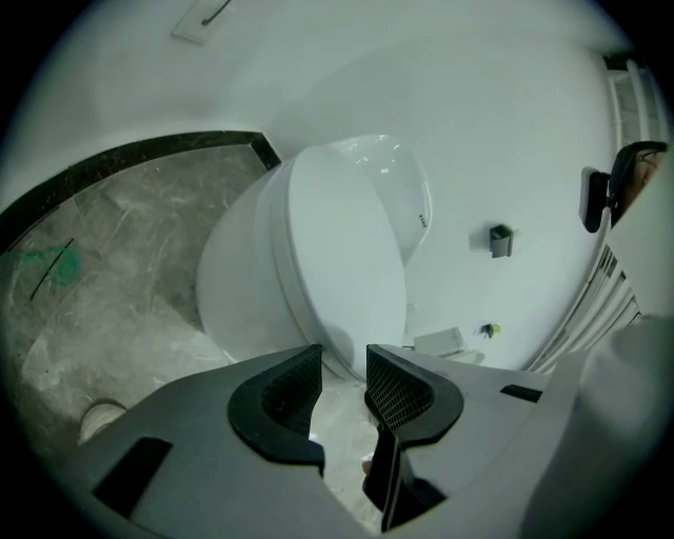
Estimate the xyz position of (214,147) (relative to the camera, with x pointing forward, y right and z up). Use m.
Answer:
(0.439, -0.504, 0.487)

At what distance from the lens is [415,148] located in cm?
57.2

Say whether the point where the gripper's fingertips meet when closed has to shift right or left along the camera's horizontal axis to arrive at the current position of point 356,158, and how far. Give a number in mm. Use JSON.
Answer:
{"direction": "right", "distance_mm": 30}

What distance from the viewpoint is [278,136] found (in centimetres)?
60.3

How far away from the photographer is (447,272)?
3.088 ft

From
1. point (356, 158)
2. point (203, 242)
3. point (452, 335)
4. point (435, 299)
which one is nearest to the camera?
point (356, 158)

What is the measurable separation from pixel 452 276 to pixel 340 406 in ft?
3.391

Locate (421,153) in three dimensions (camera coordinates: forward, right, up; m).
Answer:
(0.578, 0.365, 0.527)

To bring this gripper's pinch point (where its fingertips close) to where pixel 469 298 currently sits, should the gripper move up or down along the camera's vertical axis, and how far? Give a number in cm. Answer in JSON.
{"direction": "down", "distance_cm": 17.5}

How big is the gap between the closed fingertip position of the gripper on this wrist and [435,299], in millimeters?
1235

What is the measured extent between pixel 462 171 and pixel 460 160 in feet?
0.172

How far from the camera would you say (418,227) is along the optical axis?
484mm

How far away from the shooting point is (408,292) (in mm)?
1099

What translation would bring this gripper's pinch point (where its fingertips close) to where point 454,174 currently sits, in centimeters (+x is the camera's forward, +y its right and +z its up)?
(48.9, 53.6, 51.2)

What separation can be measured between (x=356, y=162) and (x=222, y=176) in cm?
51.1

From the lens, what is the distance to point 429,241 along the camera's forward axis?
2.753ft

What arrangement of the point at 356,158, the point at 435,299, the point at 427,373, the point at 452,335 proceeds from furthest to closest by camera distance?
the point at 435,299
the point at 452,335
the point at 356,158
the point at 427,373

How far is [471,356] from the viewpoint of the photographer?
803 mm

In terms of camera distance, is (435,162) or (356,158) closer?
(356,158)

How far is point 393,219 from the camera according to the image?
457 mm

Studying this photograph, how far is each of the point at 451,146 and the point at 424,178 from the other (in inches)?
15.11

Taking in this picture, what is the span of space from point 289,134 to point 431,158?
0.670 m

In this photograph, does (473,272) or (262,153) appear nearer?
(262,153)

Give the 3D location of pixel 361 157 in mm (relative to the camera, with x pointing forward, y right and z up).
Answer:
(346, 52, 280)

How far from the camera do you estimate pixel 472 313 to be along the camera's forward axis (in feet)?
3.745

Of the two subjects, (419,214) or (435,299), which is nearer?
(419,214)

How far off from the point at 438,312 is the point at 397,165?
122.2 centimetres
